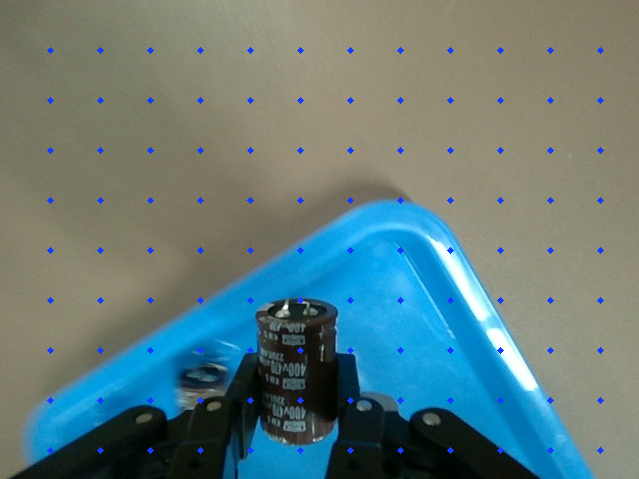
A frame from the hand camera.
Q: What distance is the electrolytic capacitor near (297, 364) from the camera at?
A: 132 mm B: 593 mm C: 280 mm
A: A
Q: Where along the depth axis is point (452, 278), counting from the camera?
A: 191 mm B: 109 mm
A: A
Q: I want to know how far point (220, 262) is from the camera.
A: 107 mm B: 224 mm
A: B
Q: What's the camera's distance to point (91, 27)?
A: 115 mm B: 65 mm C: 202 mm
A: C
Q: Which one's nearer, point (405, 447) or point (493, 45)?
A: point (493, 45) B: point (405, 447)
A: B
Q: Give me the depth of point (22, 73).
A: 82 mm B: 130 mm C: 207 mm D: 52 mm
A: C
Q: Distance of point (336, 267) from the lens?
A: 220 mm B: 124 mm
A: A
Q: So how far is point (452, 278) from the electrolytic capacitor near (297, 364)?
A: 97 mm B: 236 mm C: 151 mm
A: A
